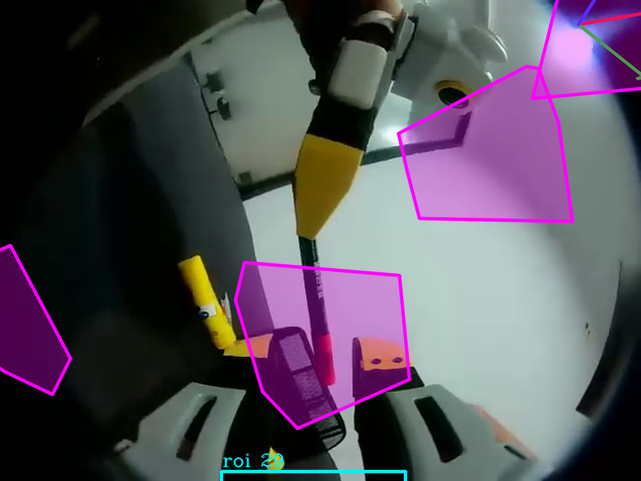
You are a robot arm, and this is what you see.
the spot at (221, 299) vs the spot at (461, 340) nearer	the spot at (221, 299)
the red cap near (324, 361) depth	116 mm
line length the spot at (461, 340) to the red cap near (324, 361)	716 mm
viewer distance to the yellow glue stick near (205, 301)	198 mm
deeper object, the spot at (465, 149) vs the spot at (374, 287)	the spot at (465, 149)
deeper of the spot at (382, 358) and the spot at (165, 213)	the spot at (165, 213)
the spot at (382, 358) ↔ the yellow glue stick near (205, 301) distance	190 mm
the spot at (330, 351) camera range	117 mm
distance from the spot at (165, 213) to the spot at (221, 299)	153 mm
